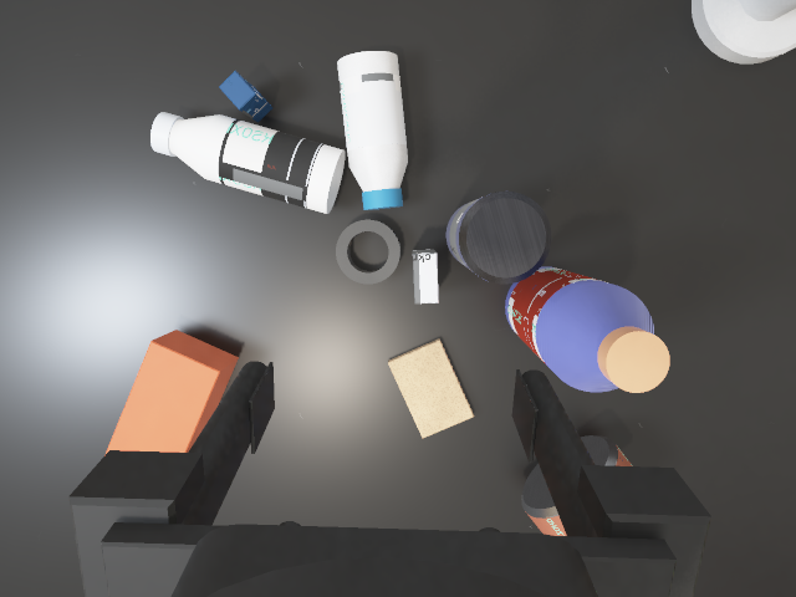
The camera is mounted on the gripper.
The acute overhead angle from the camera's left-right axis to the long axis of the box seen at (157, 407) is 66°.
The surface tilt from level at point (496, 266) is 0°.
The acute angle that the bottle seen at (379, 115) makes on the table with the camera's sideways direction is 84°.
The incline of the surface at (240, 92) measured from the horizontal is 0°.
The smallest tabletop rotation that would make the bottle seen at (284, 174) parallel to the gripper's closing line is 14°.
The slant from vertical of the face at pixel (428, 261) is 90°.
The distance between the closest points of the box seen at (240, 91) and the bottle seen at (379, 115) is 0.06 metres.
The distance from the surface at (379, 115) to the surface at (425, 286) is 0.13 metres.
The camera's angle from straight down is 7°.
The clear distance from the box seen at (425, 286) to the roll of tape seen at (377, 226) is 0.01 metres.
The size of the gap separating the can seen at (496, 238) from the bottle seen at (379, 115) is 0.04 metres.
